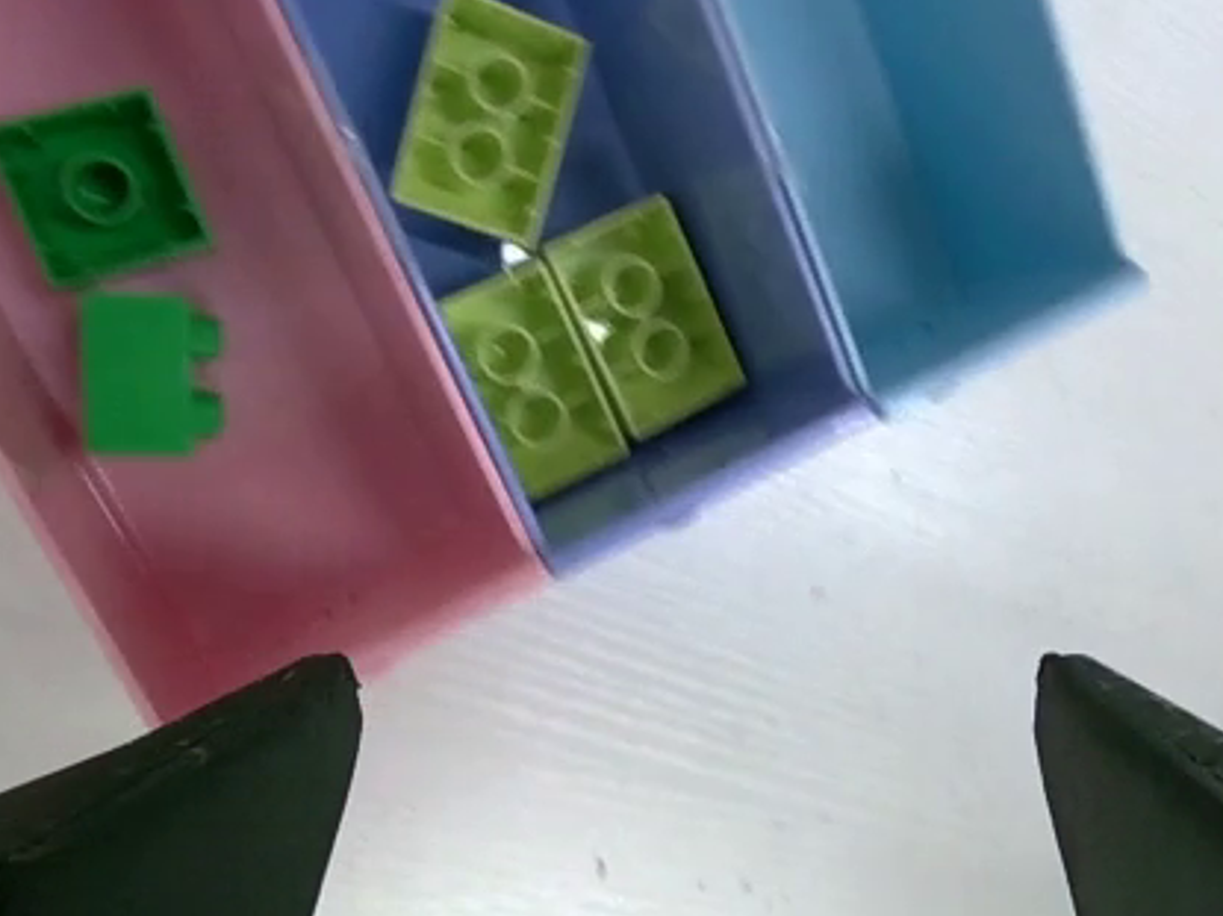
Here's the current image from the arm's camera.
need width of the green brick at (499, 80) 33 mm
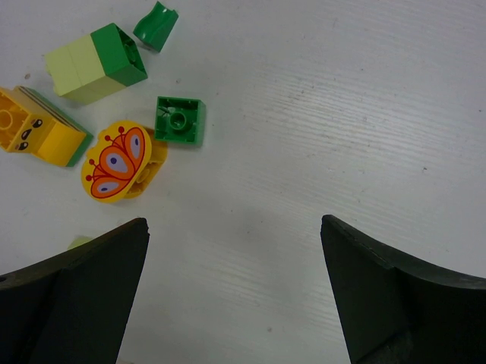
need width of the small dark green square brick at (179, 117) 36 mm
